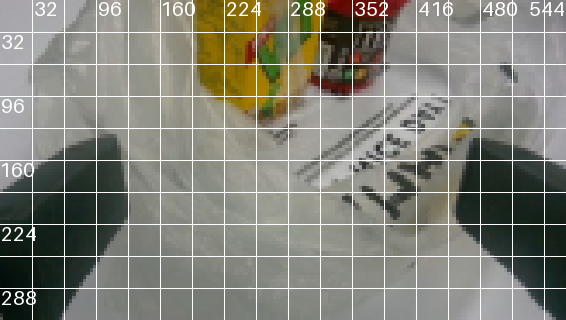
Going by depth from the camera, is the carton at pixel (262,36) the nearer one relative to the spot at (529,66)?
Yep.

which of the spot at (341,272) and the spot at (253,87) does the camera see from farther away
The spot at (253,87).

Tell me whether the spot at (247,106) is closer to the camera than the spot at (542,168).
Nope.

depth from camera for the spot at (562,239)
About 0.065 meters.

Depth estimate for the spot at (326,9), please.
About 0.223 meters.

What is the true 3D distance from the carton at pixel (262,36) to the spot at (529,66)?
About 0.219 meters.

